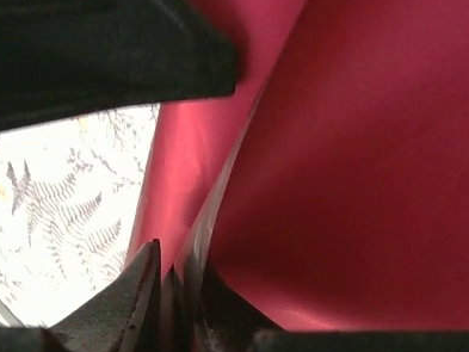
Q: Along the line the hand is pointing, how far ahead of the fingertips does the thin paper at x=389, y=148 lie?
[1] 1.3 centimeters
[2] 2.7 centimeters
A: [2]
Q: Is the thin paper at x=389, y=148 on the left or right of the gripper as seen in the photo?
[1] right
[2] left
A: [1]
